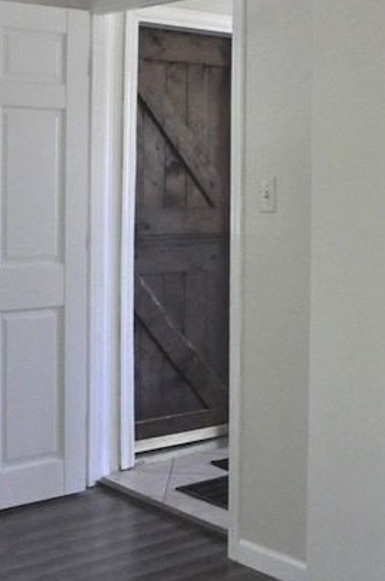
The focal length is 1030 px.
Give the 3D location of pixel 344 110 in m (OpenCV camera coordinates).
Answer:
(0.46, -0.54, 3.07)

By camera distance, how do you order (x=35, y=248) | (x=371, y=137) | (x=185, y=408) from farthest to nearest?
(x=185, y=408) > (x=35, y=248) > (x=371, y=137)

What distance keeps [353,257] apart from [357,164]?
28cm

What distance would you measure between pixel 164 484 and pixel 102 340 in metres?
0.69

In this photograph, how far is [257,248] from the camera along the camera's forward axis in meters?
3.72

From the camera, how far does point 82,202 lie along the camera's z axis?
4.49m

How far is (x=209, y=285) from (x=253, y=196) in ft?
6.09

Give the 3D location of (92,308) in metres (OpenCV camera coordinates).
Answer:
(-0.45, 0.07, 4.66)

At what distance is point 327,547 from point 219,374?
2.38 meters

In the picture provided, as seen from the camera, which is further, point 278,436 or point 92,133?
point 92,133

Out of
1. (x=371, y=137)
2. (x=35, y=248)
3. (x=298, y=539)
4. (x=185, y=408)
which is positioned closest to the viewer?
(x=371, y=137)

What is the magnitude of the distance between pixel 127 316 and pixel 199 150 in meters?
1.08

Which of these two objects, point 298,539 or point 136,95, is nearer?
point 298,539

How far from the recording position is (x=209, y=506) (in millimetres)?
4437

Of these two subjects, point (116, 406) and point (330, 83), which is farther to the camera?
point (116, 406)

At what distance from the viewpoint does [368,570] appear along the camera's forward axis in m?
3.13

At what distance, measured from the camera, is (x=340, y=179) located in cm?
310

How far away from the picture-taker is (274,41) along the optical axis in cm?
360

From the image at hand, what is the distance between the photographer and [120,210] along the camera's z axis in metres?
4.77

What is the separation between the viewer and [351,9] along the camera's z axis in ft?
9.89

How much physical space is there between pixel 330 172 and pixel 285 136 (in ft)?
1.65

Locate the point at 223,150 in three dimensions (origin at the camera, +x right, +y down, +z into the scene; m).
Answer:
(0.17, -0.76, 5.54)

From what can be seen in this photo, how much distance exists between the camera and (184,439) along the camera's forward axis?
5412 mm
